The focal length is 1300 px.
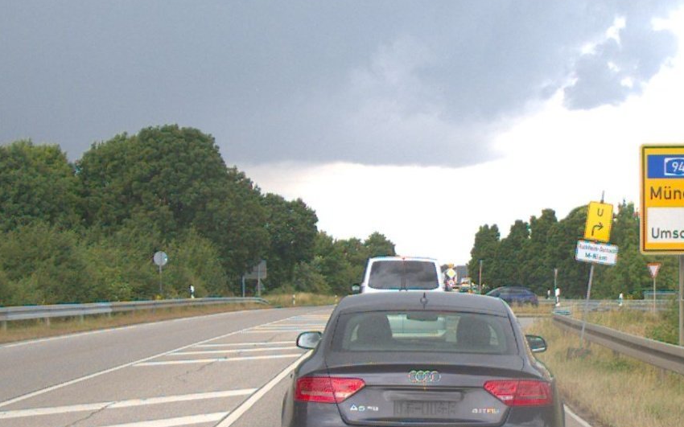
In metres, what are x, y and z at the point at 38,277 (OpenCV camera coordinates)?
(-9.53, 1.95, 41.36)

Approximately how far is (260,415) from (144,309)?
116ft

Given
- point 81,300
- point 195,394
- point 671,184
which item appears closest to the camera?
point 195,394

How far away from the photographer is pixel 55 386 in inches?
709

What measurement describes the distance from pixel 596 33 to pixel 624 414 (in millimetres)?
6637

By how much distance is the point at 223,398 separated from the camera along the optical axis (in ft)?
53.4

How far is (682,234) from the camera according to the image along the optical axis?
59.5 feet

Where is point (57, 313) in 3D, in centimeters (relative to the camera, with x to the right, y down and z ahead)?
(-787, 263, 3633)

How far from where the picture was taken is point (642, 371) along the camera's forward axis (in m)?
17.0

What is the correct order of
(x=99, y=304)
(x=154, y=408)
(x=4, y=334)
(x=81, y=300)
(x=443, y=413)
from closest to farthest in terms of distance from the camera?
1. (x=443, y=413)
2. (x=154, y=408)
3. (x=4, y=334)
4. (x=99, y=304)
5. (x=81, y=300)

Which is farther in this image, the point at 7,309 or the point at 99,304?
the point at 99,304

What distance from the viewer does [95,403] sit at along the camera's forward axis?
15.8 meters

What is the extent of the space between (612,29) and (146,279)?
39.7 meters

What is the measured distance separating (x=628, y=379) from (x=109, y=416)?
6556 millimetres

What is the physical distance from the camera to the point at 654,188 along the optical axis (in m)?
18.2

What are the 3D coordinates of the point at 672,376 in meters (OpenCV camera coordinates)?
(4.20, 1.98, 16.26)

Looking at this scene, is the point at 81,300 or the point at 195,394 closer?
the point at 195,394

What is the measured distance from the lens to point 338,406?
7446mm

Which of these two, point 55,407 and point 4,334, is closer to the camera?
point 55,407

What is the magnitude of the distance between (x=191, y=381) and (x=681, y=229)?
7290mm

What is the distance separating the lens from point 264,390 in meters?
17.7

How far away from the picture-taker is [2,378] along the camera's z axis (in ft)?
64.1

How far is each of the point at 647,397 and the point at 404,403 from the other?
7.12 m
